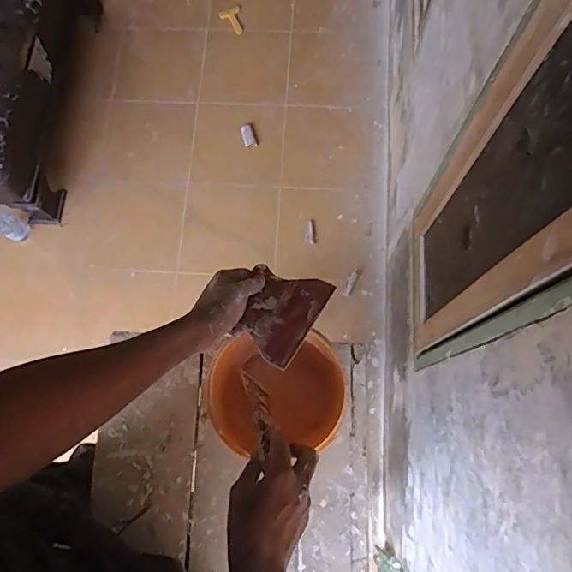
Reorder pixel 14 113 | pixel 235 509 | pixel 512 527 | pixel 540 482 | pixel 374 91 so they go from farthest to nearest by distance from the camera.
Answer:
pixel 374 91 > pixel 14 113 > pixel 512 527 > pixel 540 482 > pixel 235 509

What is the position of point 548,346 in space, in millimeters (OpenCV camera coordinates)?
(330, 76, 604)

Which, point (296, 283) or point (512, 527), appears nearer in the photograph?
point (296, 283)

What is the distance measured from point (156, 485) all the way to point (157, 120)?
171.0 centimetres

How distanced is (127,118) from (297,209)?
2.711 ft

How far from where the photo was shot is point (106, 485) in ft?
2.225

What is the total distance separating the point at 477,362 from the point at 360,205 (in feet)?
3.753

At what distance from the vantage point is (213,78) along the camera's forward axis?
2.102m

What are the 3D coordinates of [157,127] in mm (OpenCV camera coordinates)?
(-543, -669, 2023)

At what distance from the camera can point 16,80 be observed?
5.505 feet

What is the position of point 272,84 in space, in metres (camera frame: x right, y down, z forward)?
(-0.058, -0.883, 2.102)

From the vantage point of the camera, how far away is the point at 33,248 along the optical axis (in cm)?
196.4

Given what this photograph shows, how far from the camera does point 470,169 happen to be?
94.8 cm

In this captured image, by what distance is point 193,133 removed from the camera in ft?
6.621

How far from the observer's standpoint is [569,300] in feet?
1.847

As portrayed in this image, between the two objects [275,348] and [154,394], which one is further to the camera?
[154,394]

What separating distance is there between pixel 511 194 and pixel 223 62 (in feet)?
5.669

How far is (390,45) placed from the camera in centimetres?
200.7

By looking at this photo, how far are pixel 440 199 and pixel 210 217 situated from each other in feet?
3.539

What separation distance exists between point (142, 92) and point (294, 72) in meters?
0.670

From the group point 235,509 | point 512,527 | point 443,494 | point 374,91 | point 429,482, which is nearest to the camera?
point 235,509

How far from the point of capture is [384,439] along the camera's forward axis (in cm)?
166.3

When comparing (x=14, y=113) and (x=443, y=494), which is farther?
(x=14, y=113)
